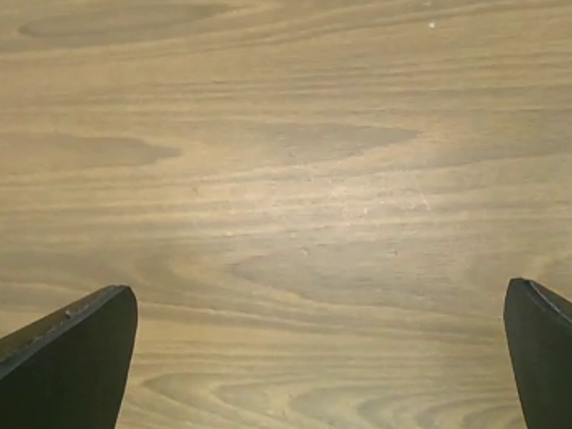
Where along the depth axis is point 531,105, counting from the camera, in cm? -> Estimated at 28.6 centimeters.
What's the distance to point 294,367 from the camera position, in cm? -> About 32.8 centimeters from the camera.
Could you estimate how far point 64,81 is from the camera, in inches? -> It's 16.0 inches away.
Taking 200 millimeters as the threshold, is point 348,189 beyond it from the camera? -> yes
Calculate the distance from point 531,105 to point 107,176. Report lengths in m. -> Best guess: 0.240 meters.
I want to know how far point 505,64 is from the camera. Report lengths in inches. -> Depth: 11.5 inches.
